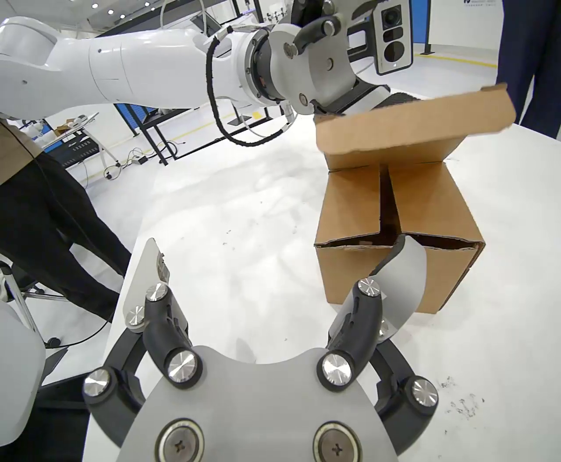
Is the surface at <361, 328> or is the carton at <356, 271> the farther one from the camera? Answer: the carton at <356, 271>
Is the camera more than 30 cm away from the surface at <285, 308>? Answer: no
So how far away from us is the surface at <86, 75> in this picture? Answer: 25.8 cm
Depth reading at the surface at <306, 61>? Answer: 14.4 cm
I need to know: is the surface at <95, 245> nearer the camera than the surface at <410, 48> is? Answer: no
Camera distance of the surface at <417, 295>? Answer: 7.4 cm
